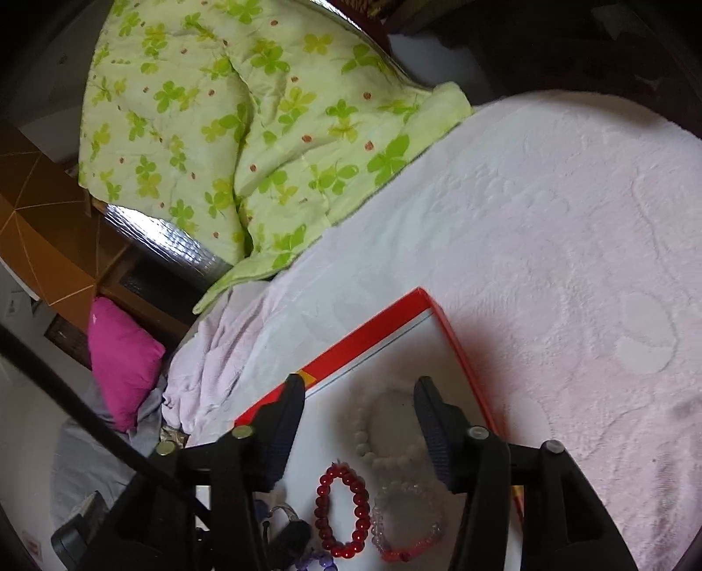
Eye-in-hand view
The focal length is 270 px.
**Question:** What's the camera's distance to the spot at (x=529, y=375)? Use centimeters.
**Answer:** Approx. 13.0 centimeters

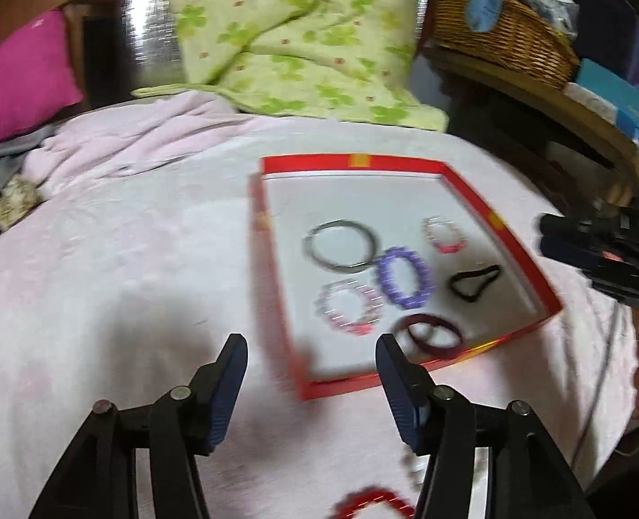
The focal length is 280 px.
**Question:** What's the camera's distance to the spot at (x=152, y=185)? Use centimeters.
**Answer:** Approx. 31.7 centimeters

